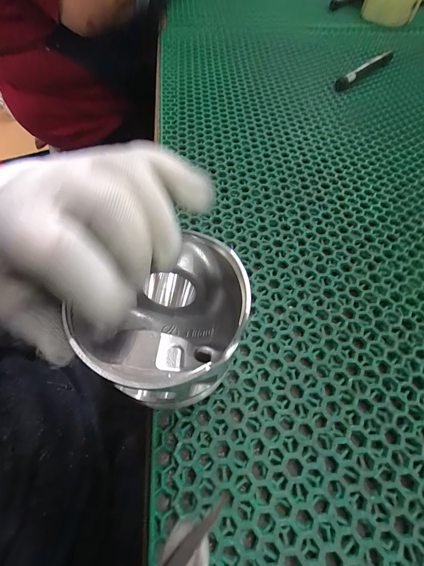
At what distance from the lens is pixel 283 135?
13.06 inches

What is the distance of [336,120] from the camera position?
0.353 m

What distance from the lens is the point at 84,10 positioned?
18.34 inches

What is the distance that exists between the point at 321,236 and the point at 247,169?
0.112 metres

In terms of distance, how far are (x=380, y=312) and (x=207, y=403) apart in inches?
5.82

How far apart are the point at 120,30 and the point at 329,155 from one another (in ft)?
1.443

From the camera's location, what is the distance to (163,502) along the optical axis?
0.159 m

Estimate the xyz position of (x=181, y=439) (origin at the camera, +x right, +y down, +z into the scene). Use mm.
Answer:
(-18, 95, 169)

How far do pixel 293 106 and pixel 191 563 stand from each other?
436 millimetres

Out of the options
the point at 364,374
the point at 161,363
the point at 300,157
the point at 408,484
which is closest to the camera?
the point at 161,363

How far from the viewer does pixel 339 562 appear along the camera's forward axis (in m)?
0.143

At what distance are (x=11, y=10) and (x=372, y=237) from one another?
69.8 centimetres

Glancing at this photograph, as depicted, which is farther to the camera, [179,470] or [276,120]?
[276,120]

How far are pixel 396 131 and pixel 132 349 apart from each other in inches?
15.94

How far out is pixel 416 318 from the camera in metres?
0.212

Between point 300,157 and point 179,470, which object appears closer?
point 179,470

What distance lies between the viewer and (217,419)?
17.7 cm

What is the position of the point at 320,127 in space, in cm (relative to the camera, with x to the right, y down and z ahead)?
(13.5, -19.3, 34.6)

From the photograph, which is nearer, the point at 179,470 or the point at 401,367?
the point at 179,470

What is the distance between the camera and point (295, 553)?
14.4cm

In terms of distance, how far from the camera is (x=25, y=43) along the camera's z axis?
0.535m

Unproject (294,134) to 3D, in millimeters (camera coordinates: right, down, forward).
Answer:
(99, -177, 333)

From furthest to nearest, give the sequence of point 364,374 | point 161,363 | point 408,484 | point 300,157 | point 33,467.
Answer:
point 300,157, point 33,467, point 364,374, point 408,484, point 161,363
